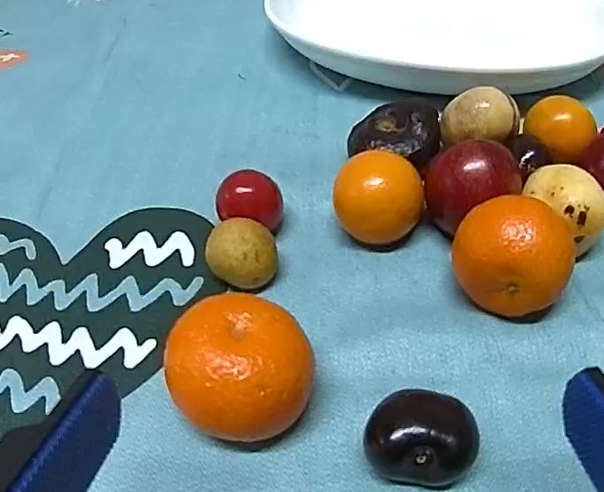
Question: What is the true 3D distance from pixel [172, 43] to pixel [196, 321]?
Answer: 29.6 cm

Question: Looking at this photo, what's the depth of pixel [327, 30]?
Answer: 37.5 cm

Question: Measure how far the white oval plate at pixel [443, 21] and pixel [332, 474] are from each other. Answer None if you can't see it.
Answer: 34.3 cm

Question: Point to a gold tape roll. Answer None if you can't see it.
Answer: None

